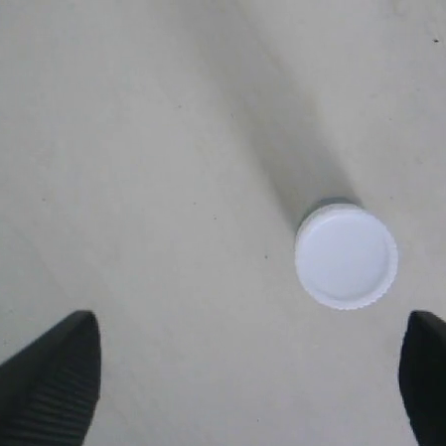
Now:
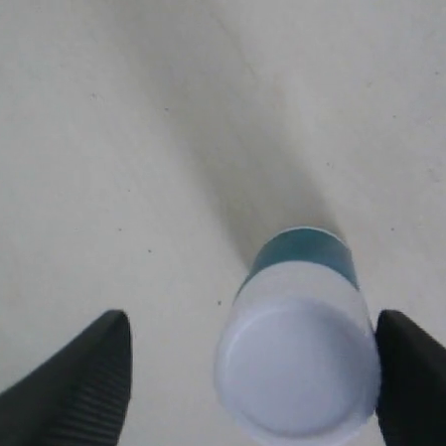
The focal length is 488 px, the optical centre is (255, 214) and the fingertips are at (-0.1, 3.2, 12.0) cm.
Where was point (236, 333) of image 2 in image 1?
[308, 233]
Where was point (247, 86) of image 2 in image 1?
[288, 97]
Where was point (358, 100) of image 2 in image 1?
[366, 107]
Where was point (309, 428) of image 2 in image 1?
[355, 292]
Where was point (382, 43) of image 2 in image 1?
[380, 68]
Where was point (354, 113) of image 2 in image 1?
[363, 116]
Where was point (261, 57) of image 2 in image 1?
[298, 76]
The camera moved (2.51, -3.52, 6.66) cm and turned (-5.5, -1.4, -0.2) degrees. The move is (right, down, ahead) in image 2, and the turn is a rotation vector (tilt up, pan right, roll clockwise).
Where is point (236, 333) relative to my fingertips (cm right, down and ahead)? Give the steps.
Match in image 1: (308, 233)
Lens distortion: small
With the camera's turn undone = (308, 233) rotated by (5.5, 1.4, 0.2) degrees = (320, 186)
Shift in y = 186 − 333 = -147 px
Pixels from centre = 186 − 214 = -28 px
Depth = (focal length × move down − pixels from centre × move ahead) / shift = (488 × (-3.52) − (-28) × 6.66) / (-147) = (-1717.76 − (-186.48)) / (-147) = -1531.28 / (-147) = 10.4 cm
Right of the camera = (x − centre x) × depth / focal length = (236 − 255) × 10.4 / 488 = -0.4 cm
Down from the camera = (y − centre y) × depth / focal length = (333 − 214) × 10.4 / 488 = 2.5 cm
From the fingertips = (right, down, depth) − fingertips = (-0.4, 2.5, 10.4) − (-0.1, 3.2, 12.0) = (-0.3, -0.7, -1.6) cm
If I closed now, would that point be between the fingertips? maybe
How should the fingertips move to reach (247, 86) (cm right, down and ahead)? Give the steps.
Match in image 1: (288, 97)
Lens distortion: small
With the camera's turn undone = (288, 97) rotated by (5.5, 1.4, 0.2) degrees = (302, 46)
Shift in x = 302 − 247 = 55 px
Pixels from centre = 302 − 255 = 47 px
Depth = (focal length × move right − pixels from centre × move ahead) / shift = (488 × 2.51 − 47 × 6.66) / 55 = (1224.88 − 313.02) / 55 = 911.86 / 55 = 16.6 cm
Right of the camera = (x − centre x) × depth / focal length = (247 − 255) × 16.6 / 488 = -0.3 cm
Down from the camera = (y − centre y) × depth / focal length = (86 − 214) × 16.6 / 488 = -4.4 cm
From the fingertips = (right, down, depth) − fingertips = (-0.3, -4.4, 16.6) − (-0.1, 3.2, 12.0) = (-0.2, -7.6, 4.6) cm
If I closed now, would that point be between the fingertips? no
